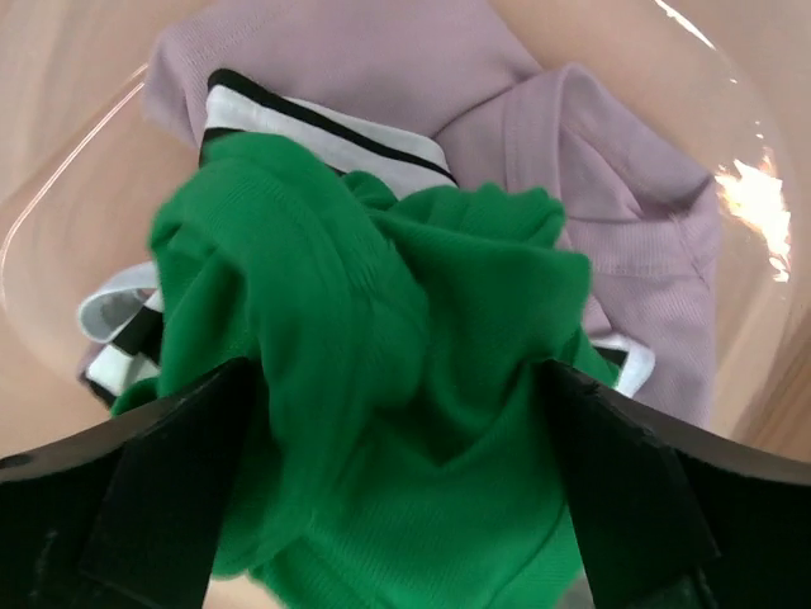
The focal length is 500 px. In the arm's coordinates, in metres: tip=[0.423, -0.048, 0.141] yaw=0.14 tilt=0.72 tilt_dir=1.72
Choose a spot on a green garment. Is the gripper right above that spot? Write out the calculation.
Green garment: at (398, 485)
Going straight down, the gripper lands at: (401, 373)
Offset right in the image ≈ 0.000 m
Offset up in the image ≈ -0.021 m
Image right, in the arm's axes = (cos(yaw), sin(yaw)) = (cos(0.14), sin(0.14)) = (0.990, 0.140)
Image up, in the arm's axes = (-sin(yaw), cos(yaw)) = (-0.140, 0.990)
Move = offset right × image right + offset up × image up = 0.000 × (0.990, 0.140) + (-0.021) × (-0.140, 0.990) = (0.003, -0.021) m
Target = tip + move = (0.423, -0.048) + (0.003, -0.021) = (0.426, -0.069) m
Length of the move = √(0.003² + (-0.021)²) = 0.021 m
Lined up (within 0.02 m)? 0.021 ≥ 0.02, so no
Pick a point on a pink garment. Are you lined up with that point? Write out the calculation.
Pink garment: at (432, 69)
Going straight down, the gripper lands at: (401, 373)
Offset right in the image ≈ 0.012 m
Offset up in the image ≈ 0.118 m
Image right, in the arm's axes = (cos(yaw), sin(yaw)) = (cos(0.14), sin(0.14)) = (0.990, 0.140)
Image up, in the arm's axes = (-sin(yaw), cos(yaw)) = (-0.140, 0.990)
Move = offset right × image right + offset up × image up = 0.012 × (0.990, 0.140) + 0.118 × (-0.140, 0.990) = (-0.005, 0.118) m
Target = tip + move = (0.423, -0.048) + (-0.005, 0.118) = (0.418, 0.070) m
Length of the move = √((-0.005)² + 0.118²) = 0.118 m
Lined up (within 0.02 m)? 0.118 ≥ 0.02, so no
